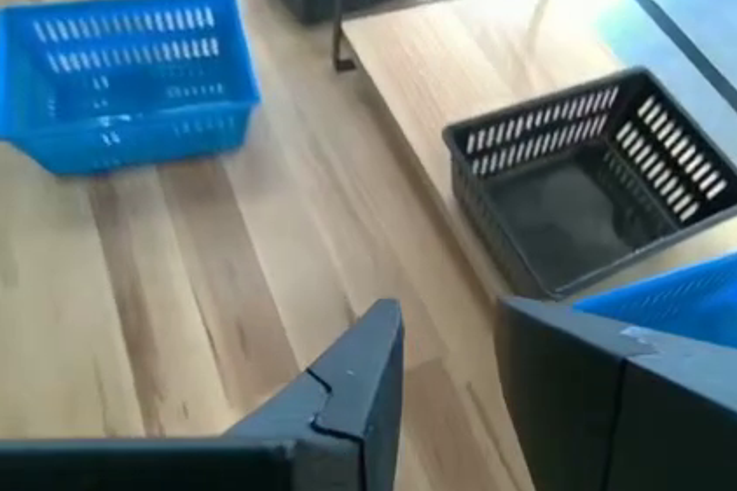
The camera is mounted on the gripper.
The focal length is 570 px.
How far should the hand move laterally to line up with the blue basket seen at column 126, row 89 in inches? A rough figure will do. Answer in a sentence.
The side-to-side move that centers the gripper on the blue basket seen at column 126, row 89 is 8 inches left.
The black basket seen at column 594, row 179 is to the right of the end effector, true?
yes
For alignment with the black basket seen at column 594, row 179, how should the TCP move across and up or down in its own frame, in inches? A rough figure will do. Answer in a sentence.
To line the gripper up with the black basket seen at column 594, row 179 in its own frame, it should move 5 inches right and 2 inches down.
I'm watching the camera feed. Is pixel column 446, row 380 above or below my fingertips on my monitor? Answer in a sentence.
Pixel column 446, row 380 appears below the fingertips in the photo.
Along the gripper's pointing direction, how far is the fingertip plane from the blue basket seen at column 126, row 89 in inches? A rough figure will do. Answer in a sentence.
The blue basket seen at column 126, row 89 lies ahead of the gripper tips, along the gripper axis, by 13 inches.
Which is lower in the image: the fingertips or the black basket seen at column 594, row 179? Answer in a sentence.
The fingertips are lower in the image.
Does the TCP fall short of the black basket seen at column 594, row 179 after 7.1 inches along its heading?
yes
